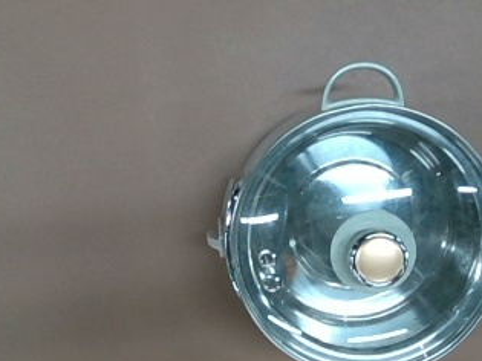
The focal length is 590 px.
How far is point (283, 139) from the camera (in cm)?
50.4
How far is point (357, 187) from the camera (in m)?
0.61
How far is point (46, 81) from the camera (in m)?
0.62
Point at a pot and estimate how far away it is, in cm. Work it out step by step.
Position in the image: (361, 234)
Endpoints: (267, 335), (462, 139)
Apparent size = √((462 - 267)² + (335 - 139)²) = 276 px
True size ≈ 23.7 cm
Distance from the camera = focal length × true size / apparent size = 590 × 23.7 / 276 = 50.7 cm
